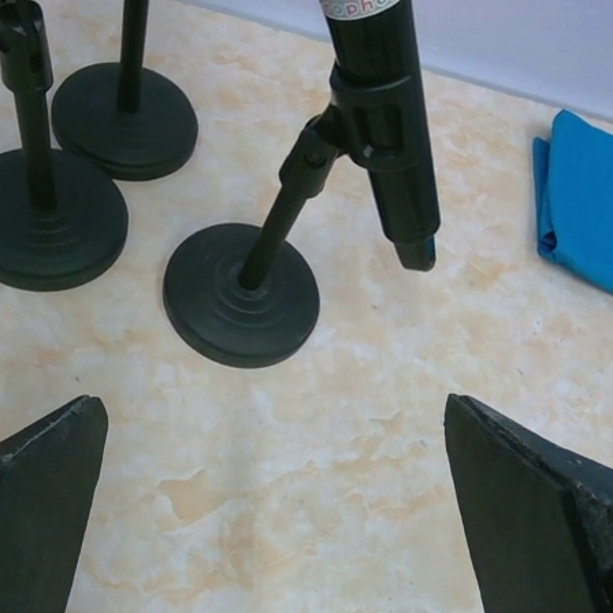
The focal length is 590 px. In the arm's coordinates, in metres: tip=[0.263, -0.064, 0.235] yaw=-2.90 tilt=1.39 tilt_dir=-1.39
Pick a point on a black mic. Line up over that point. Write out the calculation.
Black mic: pixel (404, 200)
Going straight down, the gripper lands at: (165, 545)
Offset right in the image ≈ 0.087 m
Offset up in the image ≈ 0.143 m
Image right, in the arm's axes = (cos(yaw), sin(yaw)) = (cos(-2.90), sin(-2.90)) = (-0.971, -0.239)
Image up, in the arm's axes = (-sin(yaw), cos(yaw)) = (0.239, -0.971)
Move = offset right × image right + offset up × image up = 0.087 × (-0.971, -0.239) + 0.143 × (0.239, -0.971) = (-0.050, -0.160) m
Target = tip + move = (0.263, -0.064) + (-0.050, -0.160) = (0.213, -0.224) m
Length of the move = √((-0.050)² + (-0.160)²) = 0.168 m
Already lined up (within 0.02 m)? 0.168 ≥ 0.02, so no
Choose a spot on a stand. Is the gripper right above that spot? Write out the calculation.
Stand: pixel (41, 230)
Going straight down, the gripper lands at: (165, 545)
Offset right in the image ≈ -0.101 m
Offset up in the image ≈ 0.189 m
Image right, in the arm's axes = (cos(yaw), sin(yaw)) = (cos(-2.90), sin(-2.90)) = (-0.971, -0.239)
Image up, in the arm's axes = (-sin(yaw), cos(yaw)) = (0.239, -0.971)
Move = offset right × image right + offset up × image up = -0.101 × (-0.971, -0.239) + 0.189 × (0.239, -0.971) = (0.143, -0.159) m
Target = tip + move = (0.263, -0.064) + (0.143, -0.159) = (0.406, -0.223) m
Length of the move = √(0.143² + (-0.159)²) = 0.214 m
Lined up (within 0.02 m)? 0.214 ≥ 0.02, so no
